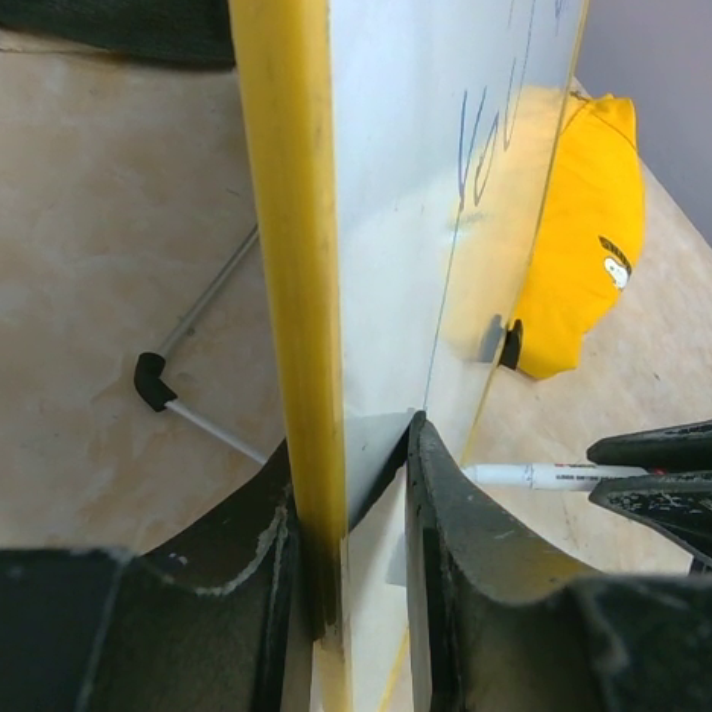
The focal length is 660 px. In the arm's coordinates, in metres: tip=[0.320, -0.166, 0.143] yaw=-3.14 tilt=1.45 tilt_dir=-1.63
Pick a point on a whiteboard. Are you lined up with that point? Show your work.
Whiteboard: at (451, 57)
Going straight down, the gripper lands at: (361, 438)
Gap right in the picture ~ -0.024 m, ignoring height (the point only appears right of the landing spot because of the viewpoint)
Gap up in the picture ~ 0.030 m
Picture right, in the arm's axes = (cos(yaw), sin(yaw)) = (cos(-3.14), sin(-3.14)) = (-1.000, -0.002)
Picture up, in the arm's axes = (-sin(yaw), cos(yaw)) = (0.002, -1.000)
Move = gap right * picture right + gap up * picture up = -0.024 * (-1.000, -0.002) + 0.030 * (0.002, -1.000) = (0.024, -0.030) m
New position = tip + move = (0.320, -0.166) + (0.024, -0.030) = (0.344, -0.196) m
Length of the move = sqrt(0.024**2 + (-0.030)**2) = 0.038 m
Lined up (within 0.02 m)? 0.038 >= 0.02, so no
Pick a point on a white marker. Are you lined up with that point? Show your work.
White marker: at (575, 478)
Going straight down, the gripper lands at: (361, 438)
Gap right in the picture ~ 0.115 m
Gap up in the picture ~ 0.028 m, ignoring height (the point only appears below the landing spot because of the viewpoint)
Picture right, in the arm's axes = (cos(yaw), sin(yaw)) = (cos(-3.14), sin(-3.14)) = (-1.000, -0.002)
Picture up, in the arm's axes = (-sin(yaw), cos(yaw)) = (0.002, -1.000)
Move = gap right * picture right + gap up * picture up = 0.115 * (-1.000, -0.002) + 0.028 * (0.002, -1.000) = (-0.115, -0.028) m
New position = tip + move = (0.320, -0.166) + (-0.115, -0.028) = (0.205, -0.194) m
Length of the move = sqrt((-0.115)**2 + (-0.028)**2) = 0.118 m
Lined up (within 0.02 m)? 0.118 >= 0.02, so no
